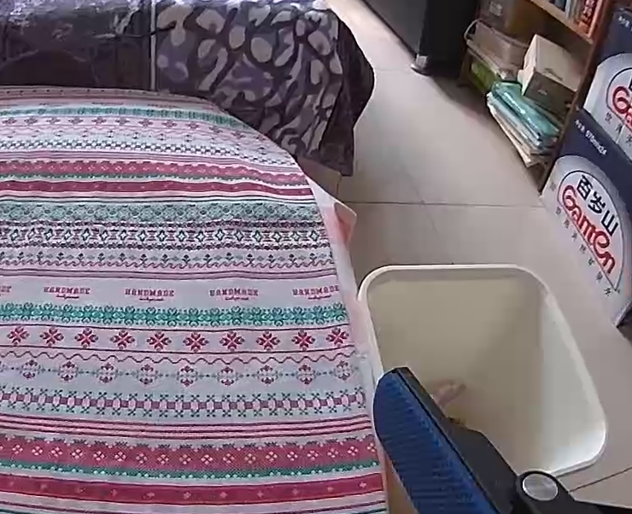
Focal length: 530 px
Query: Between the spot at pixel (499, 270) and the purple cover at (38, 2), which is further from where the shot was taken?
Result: The purple cover at (38, 2).
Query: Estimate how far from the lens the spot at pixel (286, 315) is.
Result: Approx. 43.5 cm.
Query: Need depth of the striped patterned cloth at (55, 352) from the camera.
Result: Approx. 36.1 cm.
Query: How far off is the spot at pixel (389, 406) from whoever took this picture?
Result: Approx. 11.4 cm.
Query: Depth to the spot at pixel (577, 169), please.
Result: Approx. 99.1 cm.
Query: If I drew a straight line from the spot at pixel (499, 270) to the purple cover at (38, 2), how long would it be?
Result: Approx. 71.8 cm.
